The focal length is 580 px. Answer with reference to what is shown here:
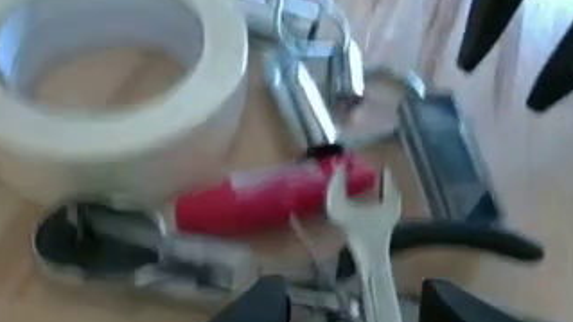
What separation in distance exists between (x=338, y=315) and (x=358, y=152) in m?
0.093

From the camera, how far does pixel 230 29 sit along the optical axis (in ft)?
0.813

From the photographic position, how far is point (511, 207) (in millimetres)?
255

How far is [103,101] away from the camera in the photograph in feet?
0.883

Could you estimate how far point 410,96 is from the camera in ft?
0.875

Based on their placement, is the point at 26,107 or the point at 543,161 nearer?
the point at 26,107

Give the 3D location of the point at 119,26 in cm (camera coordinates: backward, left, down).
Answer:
(-27.7, 7.9, -6.3)

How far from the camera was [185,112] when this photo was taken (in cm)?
22.2

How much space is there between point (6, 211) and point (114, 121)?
0.063 metres

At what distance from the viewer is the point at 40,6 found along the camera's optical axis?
25.3 cm

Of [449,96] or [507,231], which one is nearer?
[507,231]

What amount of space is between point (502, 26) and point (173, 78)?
0.488ft

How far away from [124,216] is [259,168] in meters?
0.067

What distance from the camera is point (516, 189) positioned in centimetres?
26.0

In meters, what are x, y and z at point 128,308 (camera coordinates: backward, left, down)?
(-0.212, 0.059, 0.055)

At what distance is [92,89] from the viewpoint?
0.897ft

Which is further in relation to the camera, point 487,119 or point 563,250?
point 487,119

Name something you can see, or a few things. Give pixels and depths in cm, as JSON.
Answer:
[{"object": "white tape roll", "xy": [101, 54], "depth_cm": 28.6}]
